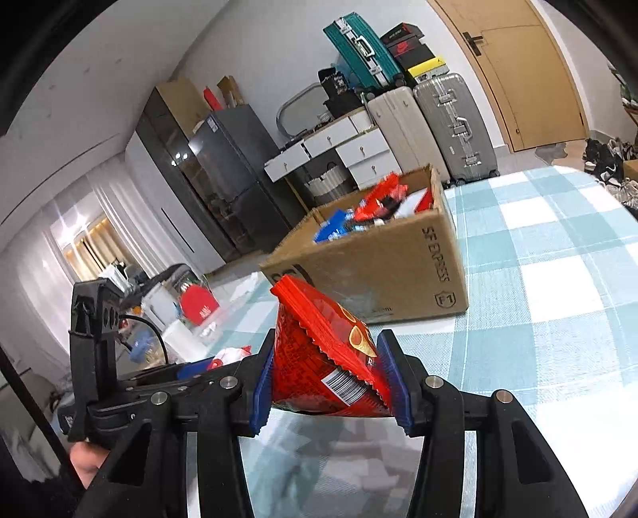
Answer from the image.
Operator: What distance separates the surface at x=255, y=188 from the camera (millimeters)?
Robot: 1945
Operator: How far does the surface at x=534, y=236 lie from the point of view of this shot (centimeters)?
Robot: 19.6
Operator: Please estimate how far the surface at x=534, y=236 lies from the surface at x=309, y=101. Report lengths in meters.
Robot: 2.100
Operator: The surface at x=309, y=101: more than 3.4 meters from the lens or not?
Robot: nope
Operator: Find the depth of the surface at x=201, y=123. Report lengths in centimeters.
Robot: 167.8
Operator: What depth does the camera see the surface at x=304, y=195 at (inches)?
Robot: 79.4
